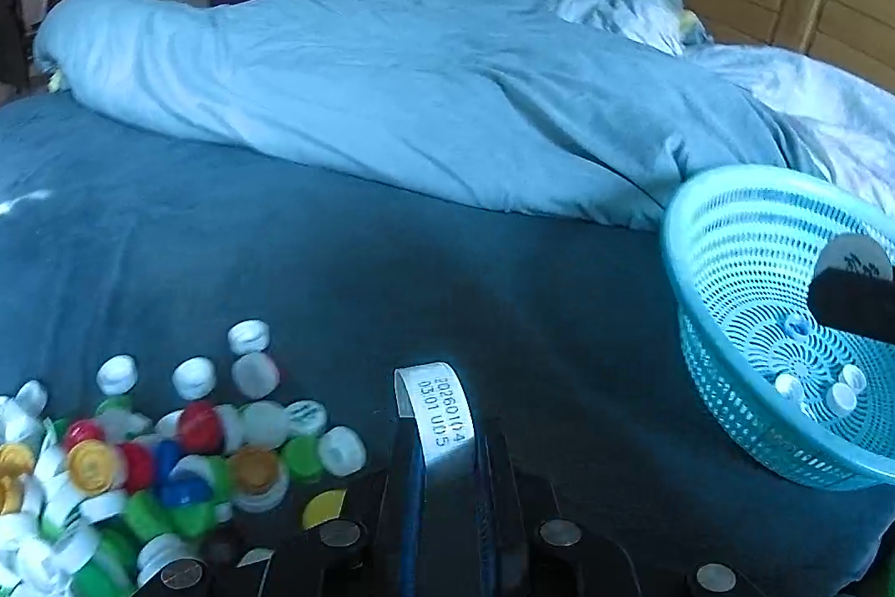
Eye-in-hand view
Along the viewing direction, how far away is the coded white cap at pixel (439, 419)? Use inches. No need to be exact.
5 inches

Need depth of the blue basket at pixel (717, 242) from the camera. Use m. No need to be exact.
0.45 metres

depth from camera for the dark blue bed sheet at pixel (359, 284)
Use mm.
460 millimetres

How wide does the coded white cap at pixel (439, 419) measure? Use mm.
14 millimetres

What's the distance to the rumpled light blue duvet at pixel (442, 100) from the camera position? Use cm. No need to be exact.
66 centimetres

